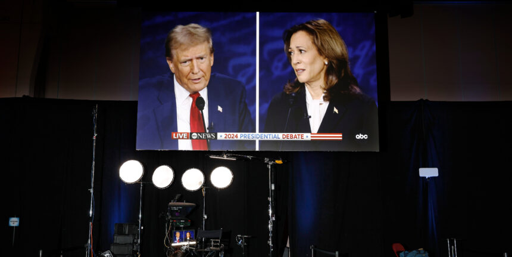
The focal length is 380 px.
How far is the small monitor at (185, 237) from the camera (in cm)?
553.9
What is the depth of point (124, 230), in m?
5.73
